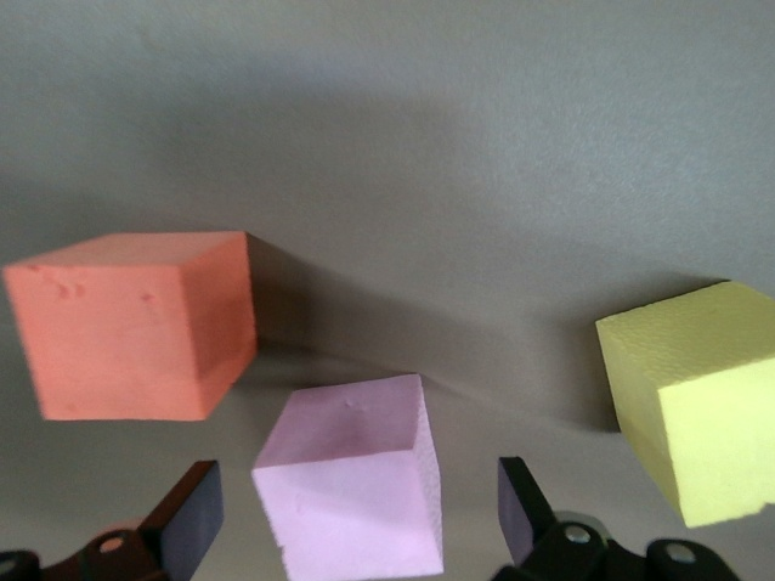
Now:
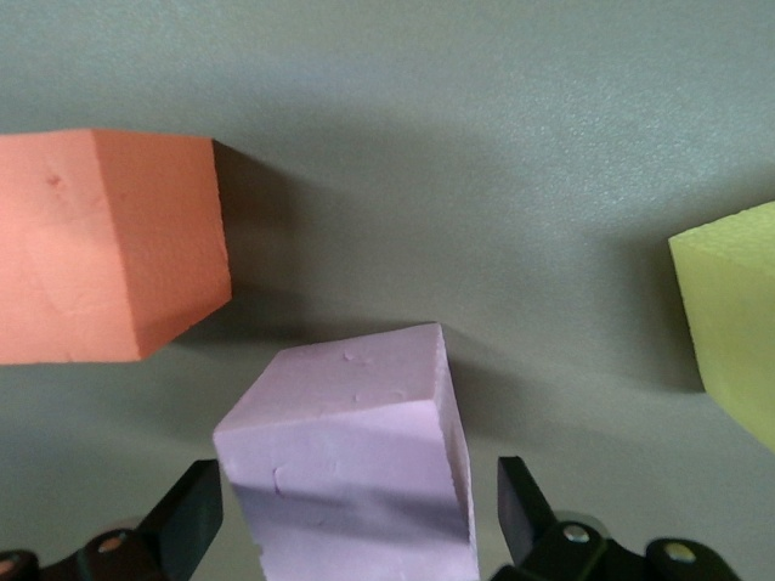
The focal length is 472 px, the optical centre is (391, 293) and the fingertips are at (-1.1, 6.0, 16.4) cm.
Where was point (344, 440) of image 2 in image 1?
[350, 475]
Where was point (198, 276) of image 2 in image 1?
[235, 344]
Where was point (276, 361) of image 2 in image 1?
[291, 402]
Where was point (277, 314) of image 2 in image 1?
[290, 359]
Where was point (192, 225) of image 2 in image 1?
[232, 305]
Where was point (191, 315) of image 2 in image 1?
[231, 376]
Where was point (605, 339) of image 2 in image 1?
[546, 391]
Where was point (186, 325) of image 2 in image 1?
[228, 384]
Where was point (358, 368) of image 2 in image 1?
[357, 416]
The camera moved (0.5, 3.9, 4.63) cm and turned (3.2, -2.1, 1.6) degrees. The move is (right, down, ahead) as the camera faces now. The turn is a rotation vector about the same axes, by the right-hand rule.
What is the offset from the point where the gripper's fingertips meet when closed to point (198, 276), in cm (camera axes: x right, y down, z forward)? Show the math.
In image 1: (235, 344)
Lens distortion: small
Corrected for the turn = (235, 344) rotated by (-3.2, 2.1, -1.6) degrees = (255, 374)
Parallax in y = 374 − 276 = 98 px
Pixels from centre = 374 − 293 = 81 px
Depth = (focal length × move down − pixels from centre × move ahead) ÷ parallax = (472 × 3.9 − 81 × 4.63) ÷ 98 = (1840.8 − 375.03) ÷ 98 = 1465.77 ÷ 98 = 15.0 cm
Right of the camera = (x − centre x) × depth ÷ focal length = (198 − 391) × 15.0 ÷ 472 = -6.1 cm
Down from the camera = (y − centre y) × depth ÷ focal length = (276 − 293) × 15.0 ÷ 472 = -0.5 cm
Offset = (right, down, depth) − fingertips = (-6.1, -0.5, 15.0) − (-1.1, 6.0, 16.4) = (-5.0, -6.5, -1.4) cm
Would the fingertips close on that exact spot? no
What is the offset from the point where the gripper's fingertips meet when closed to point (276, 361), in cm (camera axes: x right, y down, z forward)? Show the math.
In image 1: (291, 402)
Lens distortion: small
Corrected for the turn = (291, 402) rotated by (-3.2, 2.1, -1.6) degrees = (311, 432)
Parallax in y = 432 − 361 = 71 px
Pixels from centre = 432 − 293 = 139 px
Depth = (focal length × move down − pixels from centre × move ahead) ÷ parallax = (472 × 3.9 − 139 × 4.63) ÷ 71 = (1840.8 − 643.57) ÷ 71 = 1197.23 ÷ 71 = 16.9 cm
Right of the camera = (x − centre x) × depth ÷ focal length = (276 − 391) × 16.9 ÷ 472 = -4.1 cm
Down from the camera = (y − centre y) × depth ÷ focal length = (361 − 293) × 16.9 ÷ 472 = 2.4 cm
Offset = (right, down, depth) − fingertips = (-4.1, 2.4, 16.9) − (-1.1, 6.0, 16.4) = (-3.0, -3.6, 0.5) cm
Would the fingertips close on that exact spot? no
